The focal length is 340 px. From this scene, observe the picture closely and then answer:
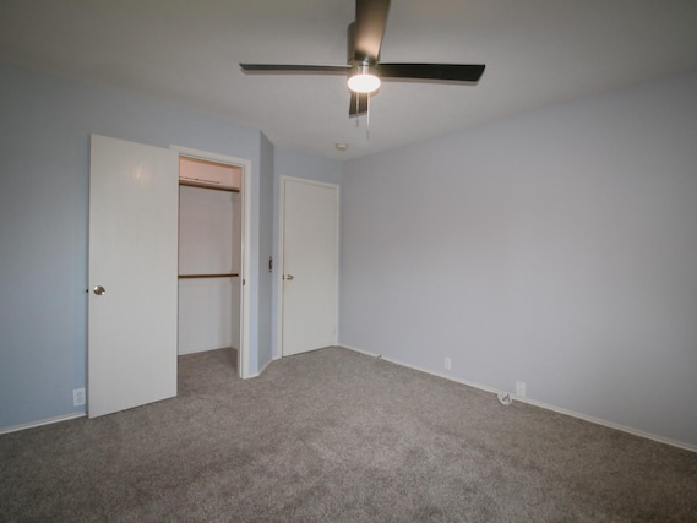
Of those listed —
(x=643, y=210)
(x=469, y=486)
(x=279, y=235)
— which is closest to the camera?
(x=469, y=486)

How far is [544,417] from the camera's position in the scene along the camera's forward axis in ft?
8.78

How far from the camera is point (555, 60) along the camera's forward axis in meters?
2.16

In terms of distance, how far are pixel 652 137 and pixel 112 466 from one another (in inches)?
161

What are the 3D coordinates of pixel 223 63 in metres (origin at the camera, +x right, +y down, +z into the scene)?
(-0.83, -1.32, 2.31)

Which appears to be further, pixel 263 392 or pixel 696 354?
pixel 263 392

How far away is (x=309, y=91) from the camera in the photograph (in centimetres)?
265

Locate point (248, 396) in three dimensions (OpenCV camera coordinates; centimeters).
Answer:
(-89, 120, 307)

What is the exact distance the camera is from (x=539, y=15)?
176 centimetres

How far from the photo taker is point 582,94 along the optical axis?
2603 millimetres

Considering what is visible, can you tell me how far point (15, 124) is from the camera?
2.40m

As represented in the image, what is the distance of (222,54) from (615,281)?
10.4 ft

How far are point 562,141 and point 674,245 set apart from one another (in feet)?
3.57

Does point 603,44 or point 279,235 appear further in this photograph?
point 279,235

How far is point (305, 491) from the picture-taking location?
6.07 ft

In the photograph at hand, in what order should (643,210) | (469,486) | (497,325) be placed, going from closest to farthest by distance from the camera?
(469,486) → (643,210) → (497,325)

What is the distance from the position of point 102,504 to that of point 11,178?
7.11 ft

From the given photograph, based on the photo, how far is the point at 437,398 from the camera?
3037mm

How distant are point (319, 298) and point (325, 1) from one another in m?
3.37

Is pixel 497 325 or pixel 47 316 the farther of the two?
pixel 497 325

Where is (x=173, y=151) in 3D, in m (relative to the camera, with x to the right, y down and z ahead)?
(-1.48, -0.93, 2.95)

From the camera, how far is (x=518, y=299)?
3013 mm

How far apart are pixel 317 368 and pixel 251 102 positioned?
272 cm
